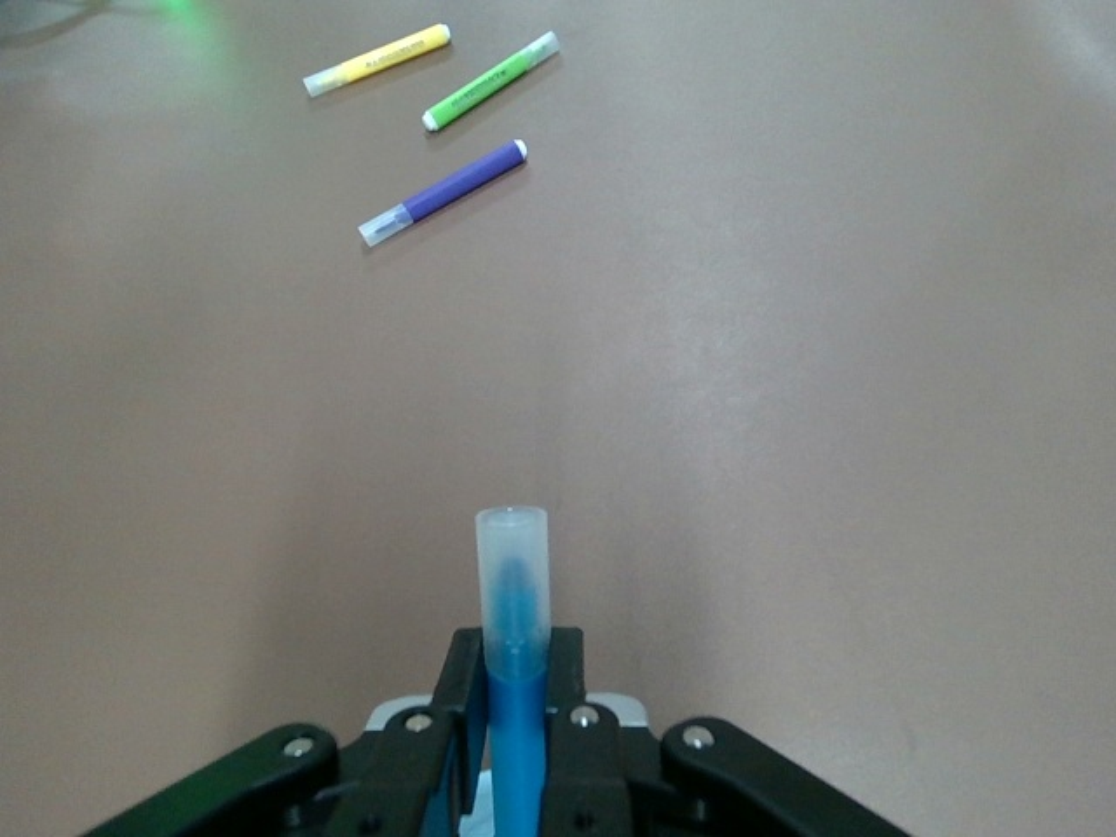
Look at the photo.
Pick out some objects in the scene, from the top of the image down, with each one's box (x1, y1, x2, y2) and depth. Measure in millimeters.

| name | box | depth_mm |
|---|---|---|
| yellow marker | [303, 24, 452, 98] | 572 |
| green marker | [422, 31, 560, 133] | 531 |
| purple marker | [359, 140, 527, 248] | 474 |

